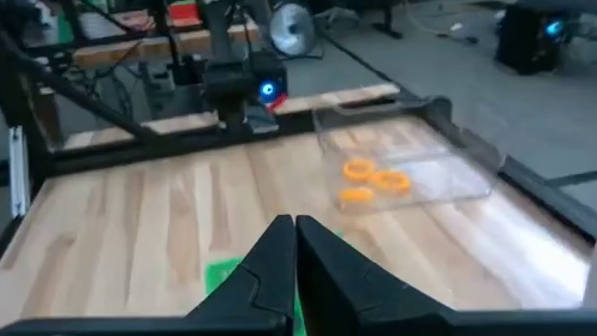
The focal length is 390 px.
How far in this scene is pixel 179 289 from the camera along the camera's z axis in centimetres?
44.5

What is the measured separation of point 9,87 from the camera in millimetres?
585

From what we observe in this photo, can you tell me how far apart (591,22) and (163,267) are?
169.47 inches

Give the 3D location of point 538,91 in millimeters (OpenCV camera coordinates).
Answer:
(1810, -578, 3126)

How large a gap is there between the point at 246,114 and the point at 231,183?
178 millimetres

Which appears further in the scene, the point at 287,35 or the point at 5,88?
the point at 287,35

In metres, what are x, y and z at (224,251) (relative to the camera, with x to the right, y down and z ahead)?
(-0.097, 0.108, 0.499)

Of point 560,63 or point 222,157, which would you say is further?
point 560,63

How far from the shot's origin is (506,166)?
616 mm

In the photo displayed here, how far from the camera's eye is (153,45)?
1.564m

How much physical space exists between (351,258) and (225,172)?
0.606 m

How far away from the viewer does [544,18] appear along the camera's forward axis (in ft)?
10.595

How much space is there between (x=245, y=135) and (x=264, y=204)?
8.24 inches

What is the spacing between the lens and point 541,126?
2.637 m

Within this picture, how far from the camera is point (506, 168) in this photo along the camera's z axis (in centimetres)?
61.1

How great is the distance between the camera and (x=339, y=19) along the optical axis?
514.8 cm

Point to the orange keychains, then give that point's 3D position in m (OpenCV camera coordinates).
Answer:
(374, 181), at (0.113, 0.021, 0.609)
